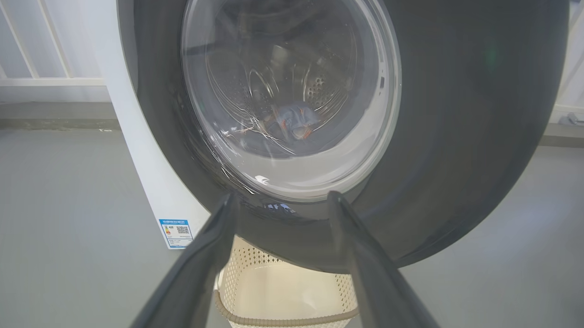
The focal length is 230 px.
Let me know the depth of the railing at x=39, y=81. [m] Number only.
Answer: 0.905
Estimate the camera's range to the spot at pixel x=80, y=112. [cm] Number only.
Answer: 95.6
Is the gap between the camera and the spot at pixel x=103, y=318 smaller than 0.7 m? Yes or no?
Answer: Yes
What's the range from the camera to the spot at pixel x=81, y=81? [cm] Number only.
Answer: 92.8
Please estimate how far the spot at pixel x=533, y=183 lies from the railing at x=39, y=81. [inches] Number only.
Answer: 85.4
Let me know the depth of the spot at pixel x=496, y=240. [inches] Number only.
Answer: 26.7
